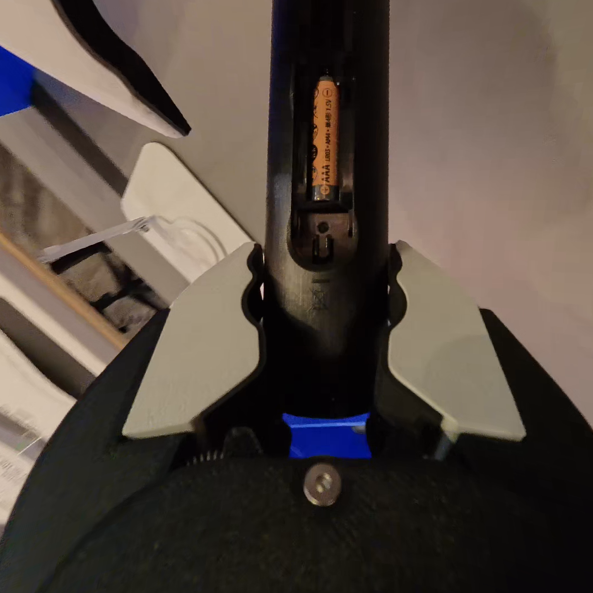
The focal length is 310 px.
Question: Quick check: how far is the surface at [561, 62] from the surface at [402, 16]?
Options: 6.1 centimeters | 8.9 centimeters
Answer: 8.9 centimeters

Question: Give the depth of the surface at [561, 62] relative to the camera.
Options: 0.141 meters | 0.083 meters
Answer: 0.141 meters

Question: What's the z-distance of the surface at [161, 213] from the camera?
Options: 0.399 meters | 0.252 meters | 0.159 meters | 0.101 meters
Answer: 0.399 meters

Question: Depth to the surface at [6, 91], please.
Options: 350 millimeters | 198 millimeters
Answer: 350 millimeters

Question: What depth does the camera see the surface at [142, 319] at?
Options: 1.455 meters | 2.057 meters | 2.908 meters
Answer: 2.908 meters

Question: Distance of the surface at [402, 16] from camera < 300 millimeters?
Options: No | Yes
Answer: Yes

